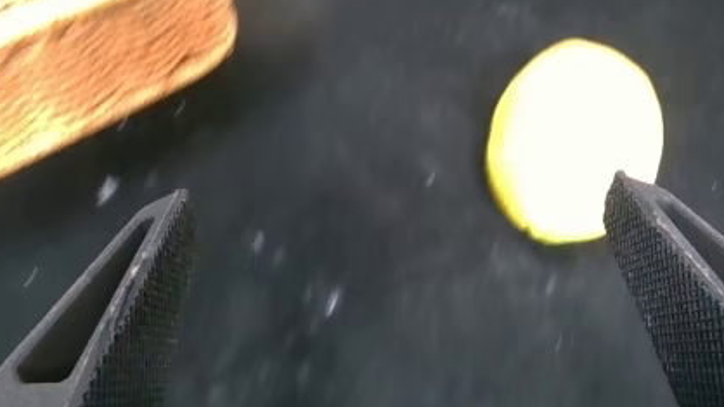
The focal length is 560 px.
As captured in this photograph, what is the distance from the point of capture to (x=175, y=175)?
20.6cm

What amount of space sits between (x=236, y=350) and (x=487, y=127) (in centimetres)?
14.7

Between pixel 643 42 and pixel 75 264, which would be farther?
pixel 643 42

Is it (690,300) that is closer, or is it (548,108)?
(690,300)

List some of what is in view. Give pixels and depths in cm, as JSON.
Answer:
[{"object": "lemon", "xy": [575, 139], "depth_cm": 20.3}]

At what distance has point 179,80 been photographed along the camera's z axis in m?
0.216

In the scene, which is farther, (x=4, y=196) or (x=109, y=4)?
(x=4, y=196)

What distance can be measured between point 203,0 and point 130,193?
0.236ft

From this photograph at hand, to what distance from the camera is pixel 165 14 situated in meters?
0.183

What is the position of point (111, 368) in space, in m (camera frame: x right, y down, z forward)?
(-0.037, 0.024, 0.081)

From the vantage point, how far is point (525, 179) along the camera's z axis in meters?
0.210

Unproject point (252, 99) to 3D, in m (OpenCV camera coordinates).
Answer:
(-0.044, -0.042, 0.227)

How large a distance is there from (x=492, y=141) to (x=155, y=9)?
0.132m

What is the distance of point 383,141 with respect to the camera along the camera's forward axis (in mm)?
237

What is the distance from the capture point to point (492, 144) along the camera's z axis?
225mm

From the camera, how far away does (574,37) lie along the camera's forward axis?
294 millimetres

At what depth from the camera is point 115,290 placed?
92 mm

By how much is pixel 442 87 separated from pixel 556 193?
7.8 centimetres
